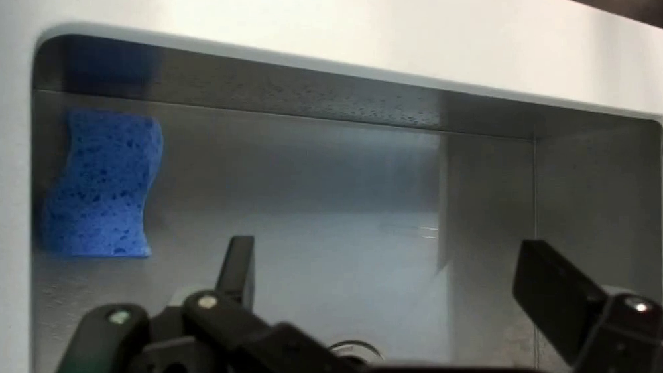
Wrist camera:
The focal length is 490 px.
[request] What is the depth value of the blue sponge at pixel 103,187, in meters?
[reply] 0.372
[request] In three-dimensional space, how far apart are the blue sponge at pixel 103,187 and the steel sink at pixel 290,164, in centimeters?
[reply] 17.5
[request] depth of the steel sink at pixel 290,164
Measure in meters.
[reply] 0.472
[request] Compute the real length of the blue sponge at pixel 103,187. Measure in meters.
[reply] 0.113
